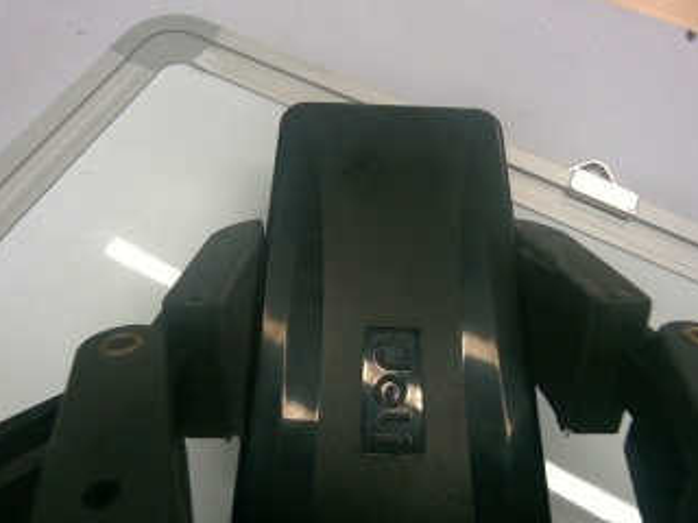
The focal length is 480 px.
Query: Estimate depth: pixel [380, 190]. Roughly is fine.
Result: About 88 mm from the camera.
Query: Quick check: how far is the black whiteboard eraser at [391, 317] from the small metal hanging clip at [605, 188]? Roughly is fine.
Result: I get 90 mm.
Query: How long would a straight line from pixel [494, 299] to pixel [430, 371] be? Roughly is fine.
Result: About 17 mm.
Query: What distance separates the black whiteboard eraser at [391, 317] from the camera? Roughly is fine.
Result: The depth is 78 mm.
